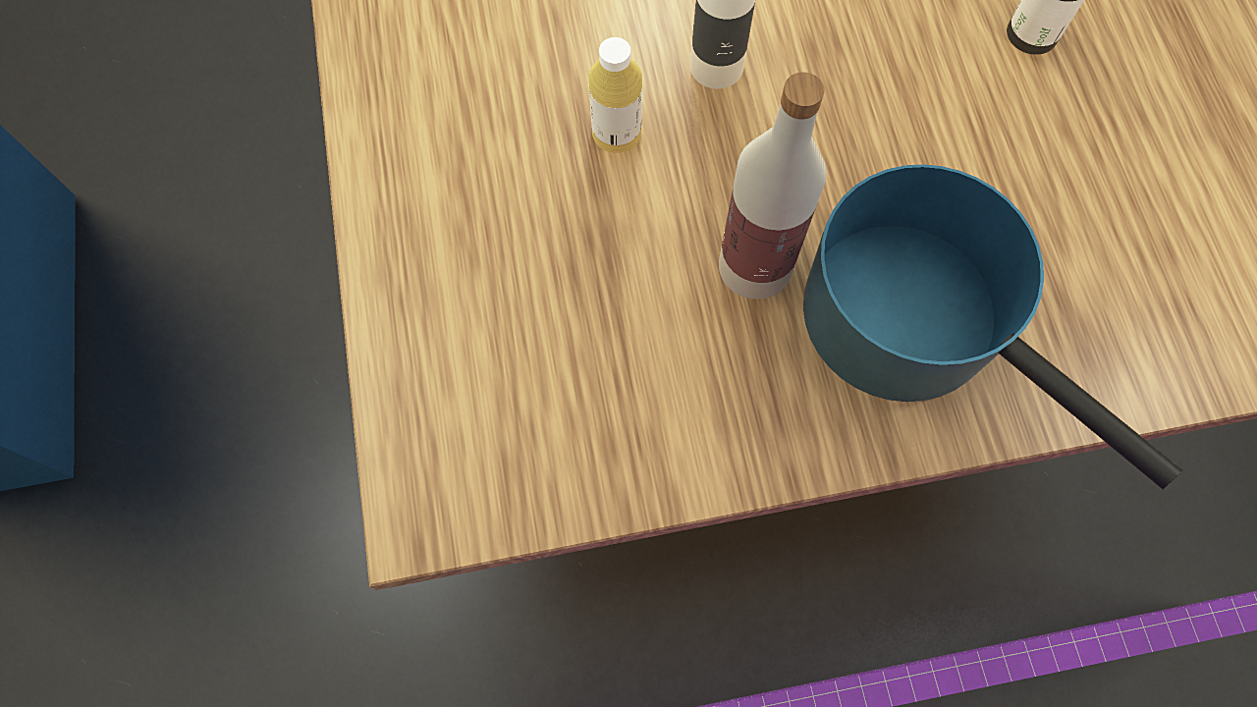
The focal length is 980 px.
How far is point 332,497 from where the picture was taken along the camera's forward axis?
1.555 m

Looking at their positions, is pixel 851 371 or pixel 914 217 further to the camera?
pixel 914 217

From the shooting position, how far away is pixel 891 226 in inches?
40.00

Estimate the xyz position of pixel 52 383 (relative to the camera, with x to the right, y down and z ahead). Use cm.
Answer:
(-91.6, 4.8, 155.1)

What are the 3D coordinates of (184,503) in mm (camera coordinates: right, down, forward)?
(-707, 238, 1552)

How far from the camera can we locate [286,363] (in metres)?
1.635

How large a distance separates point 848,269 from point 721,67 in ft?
0.848

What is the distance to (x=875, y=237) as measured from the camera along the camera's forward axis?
1.012 meters

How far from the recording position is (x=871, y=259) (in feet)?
3.289

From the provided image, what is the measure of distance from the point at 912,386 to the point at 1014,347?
0.325ft

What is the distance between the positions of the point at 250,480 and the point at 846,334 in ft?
3.536

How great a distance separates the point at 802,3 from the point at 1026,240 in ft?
1.339

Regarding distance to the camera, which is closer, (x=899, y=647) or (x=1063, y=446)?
(x=1063, y=446)

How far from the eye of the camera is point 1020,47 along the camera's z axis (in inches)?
43.08

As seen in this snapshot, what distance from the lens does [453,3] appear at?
112.2 cm

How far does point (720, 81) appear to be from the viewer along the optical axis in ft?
3.508

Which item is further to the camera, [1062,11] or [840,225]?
[1062,11]
